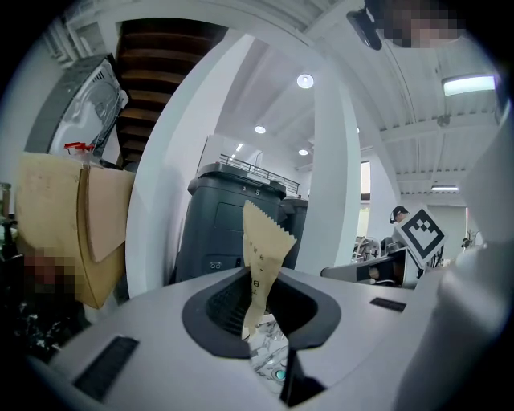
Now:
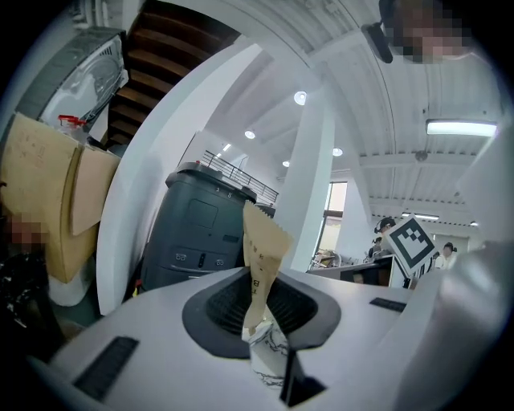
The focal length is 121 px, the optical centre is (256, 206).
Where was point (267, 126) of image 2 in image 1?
[275, 117]
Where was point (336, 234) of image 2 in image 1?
[367, 219]
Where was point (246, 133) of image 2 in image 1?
[257, 129]
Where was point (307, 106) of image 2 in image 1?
[316, 87]
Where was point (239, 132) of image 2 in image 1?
[249, 128]
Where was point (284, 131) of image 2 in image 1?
[294, 119]
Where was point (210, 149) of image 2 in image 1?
[224, 152]
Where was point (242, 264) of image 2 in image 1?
hidden
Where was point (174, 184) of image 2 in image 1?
[197, 190]
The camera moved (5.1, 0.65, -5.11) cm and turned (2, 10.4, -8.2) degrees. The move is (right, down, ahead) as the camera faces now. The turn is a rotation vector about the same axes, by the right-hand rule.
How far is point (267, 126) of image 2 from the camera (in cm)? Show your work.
In image 1: (275, 117)
Lens distortion: too large to triangulate
Estimated depth ≈ 475.3 cm
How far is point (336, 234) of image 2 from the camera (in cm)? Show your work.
In image 1: (367, 219)
Lens distortion: too large to triangulate
Estimated depth ≈ 488.5 cm
